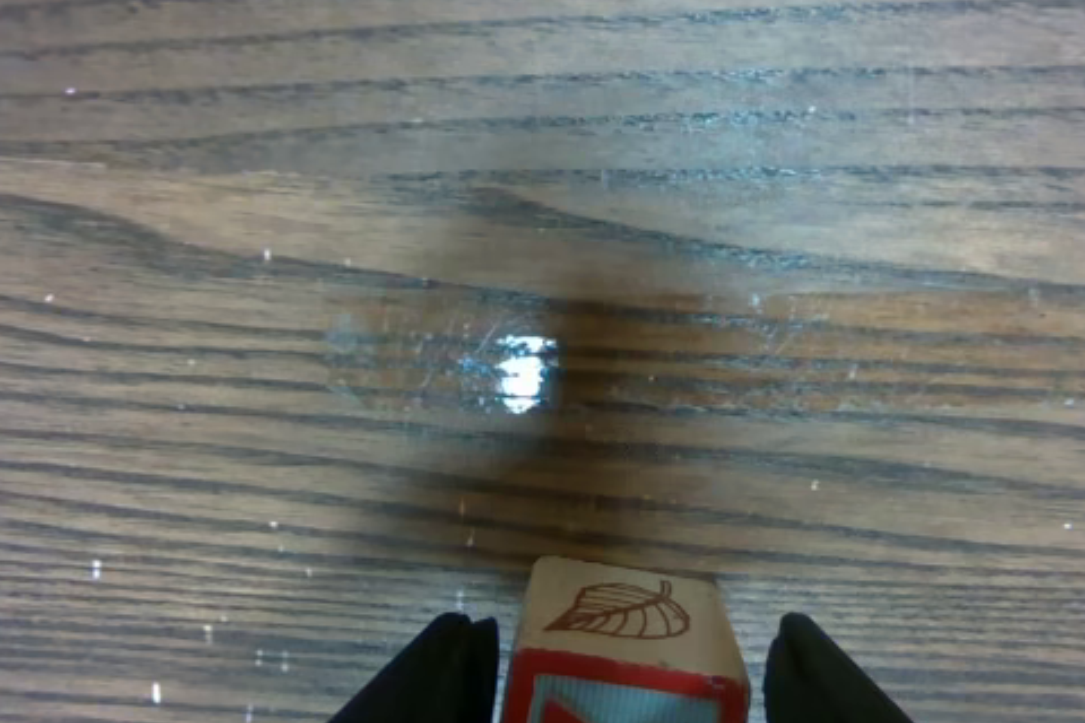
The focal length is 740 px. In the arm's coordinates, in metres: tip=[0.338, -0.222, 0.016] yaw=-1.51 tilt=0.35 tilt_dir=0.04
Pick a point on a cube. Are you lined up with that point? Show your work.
Cube: pixel (627, 697)
Going straight down, the gripper lands at: (599, 657)
Error right in the image ~ 0.003 m
Error up in the image ~ 0.000 m
Image right, in the arm's axes = (cos(yaw), sin(yaw)) = (cos(-1.51), sin(-1.51)) = (0.061, -0.998)
Image up, in the arm's axes = (-sin(yaw), cos(yaw)) = (0.998, 0.061)
Move = error right * image right + error up * image up = 0.003 * (0.061, -0.998) + 0.000 * (0.998, 0.061) = (0.000, -0.003) m
Target = tip + move = (0.338, -0.222) + (0.000, -0.003) = (0.338, -0.225) m
Distance to move = sqrt(0.000**2 + (-0.003)**2) = 0.003 m
Lined up (within 0.02 m)? 0.003 < 0.02, so yes
